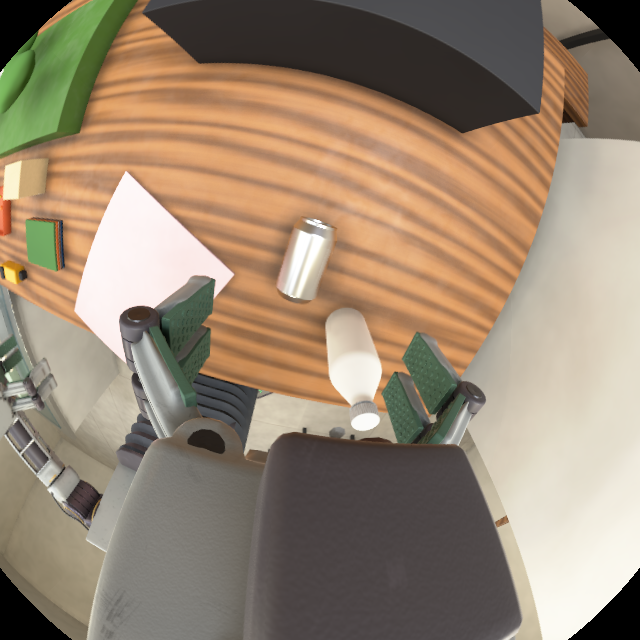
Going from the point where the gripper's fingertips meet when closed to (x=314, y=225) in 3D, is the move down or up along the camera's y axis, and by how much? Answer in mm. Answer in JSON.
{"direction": "up", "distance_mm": 137}

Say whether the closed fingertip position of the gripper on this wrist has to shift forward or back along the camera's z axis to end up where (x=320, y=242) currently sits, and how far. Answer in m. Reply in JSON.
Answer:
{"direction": "forward", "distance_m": 0.172}

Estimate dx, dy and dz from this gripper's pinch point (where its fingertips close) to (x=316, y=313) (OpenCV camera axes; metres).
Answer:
(0.000, -0.025, 0.294)

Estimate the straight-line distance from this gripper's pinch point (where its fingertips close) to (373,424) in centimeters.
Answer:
16.6

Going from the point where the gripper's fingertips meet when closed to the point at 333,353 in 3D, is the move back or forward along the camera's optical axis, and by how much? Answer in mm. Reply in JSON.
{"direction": "forward", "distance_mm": 192}

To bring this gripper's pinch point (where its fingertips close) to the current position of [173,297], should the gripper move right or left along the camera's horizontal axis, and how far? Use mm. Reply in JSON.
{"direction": "left", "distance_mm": 54}

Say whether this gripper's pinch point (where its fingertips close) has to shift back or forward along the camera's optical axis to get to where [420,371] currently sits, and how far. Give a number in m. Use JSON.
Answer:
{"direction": "back", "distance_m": 0.017}

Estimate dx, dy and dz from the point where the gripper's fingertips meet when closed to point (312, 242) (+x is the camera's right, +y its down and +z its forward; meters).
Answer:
(-0.004, -0.115, 0.171)

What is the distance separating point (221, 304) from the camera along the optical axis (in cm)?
41.7

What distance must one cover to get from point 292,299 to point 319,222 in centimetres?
12.4

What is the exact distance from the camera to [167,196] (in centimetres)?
31.9

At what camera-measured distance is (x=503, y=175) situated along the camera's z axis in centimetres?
30.1

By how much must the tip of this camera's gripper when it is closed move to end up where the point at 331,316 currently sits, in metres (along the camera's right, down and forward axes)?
(0.026, -0.020, 0.280)

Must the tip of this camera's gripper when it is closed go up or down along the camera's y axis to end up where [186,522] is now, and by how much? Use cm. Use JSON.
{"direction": "down", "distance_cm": 1.9}

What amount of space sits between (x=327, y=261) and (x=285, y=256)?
6.0 cm

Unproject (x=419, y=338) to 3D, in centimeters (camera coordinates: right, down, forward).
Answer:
(5.5, 1.0, 12.8)

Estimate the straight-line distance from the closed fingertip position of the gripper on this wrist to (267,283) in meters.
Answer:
0.288

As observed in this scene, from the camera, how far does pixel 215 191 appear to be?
0.324m

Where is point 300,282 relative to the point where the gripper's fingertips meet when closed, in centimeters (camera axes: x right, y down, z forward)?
(-2.1, -6.5, 19.7)

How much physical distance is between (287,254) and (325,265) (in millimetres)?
55
